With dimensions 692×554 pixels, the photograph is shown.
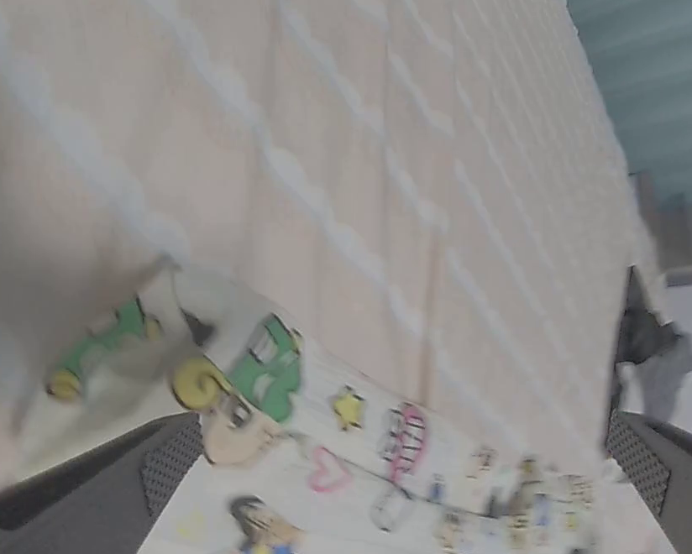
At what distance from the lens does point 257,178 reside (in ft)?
0.705

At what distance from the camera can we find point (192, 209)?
0.189m

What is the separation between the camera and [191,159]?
18.9 centimetres

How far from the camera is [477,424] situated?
0.356 meters

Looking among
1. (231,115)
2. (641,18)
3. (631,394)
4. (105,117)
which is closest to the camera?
(105,117)

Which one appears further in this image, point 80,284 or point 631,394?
point 631,394

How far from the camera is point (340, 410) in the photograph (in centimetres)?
21.2

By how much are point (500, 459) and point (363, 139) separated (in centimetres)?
31.6

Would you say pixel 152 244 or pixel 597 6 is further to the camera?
pixel 597 6

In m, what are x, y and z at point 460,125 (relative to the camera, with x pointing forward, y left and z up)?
(0.375, -0.105, 0.139)

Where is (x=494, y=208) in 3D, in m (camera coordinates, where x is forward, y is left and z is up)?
(0.415, -0.148, 0.067)

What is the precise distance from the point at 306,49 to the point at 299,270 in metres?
0.134

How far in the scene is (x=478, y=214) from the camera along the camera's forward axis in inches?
15.22

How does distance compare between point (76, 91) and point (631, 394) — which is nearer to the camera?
point (76, 91)

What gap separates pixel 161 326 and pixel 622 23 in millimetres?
1550

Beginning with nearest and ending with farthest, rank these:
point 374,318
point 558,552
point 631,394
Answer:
point 374,318 → point 558,552 → point 631,394

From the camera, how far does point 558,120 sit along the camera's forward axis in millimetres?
644

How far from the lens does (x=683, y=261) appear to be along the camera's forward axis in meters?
1.596

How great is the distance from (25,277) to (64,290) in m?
0.015

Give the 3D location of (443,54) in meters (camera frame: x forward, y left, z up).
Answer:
(0.365, -0.089, 0.208)

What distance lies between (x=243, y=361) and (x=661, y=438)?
13.3 cm

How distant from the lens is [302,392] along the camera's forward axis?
196 mm

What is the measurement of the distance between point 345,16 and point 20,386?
0.280 m
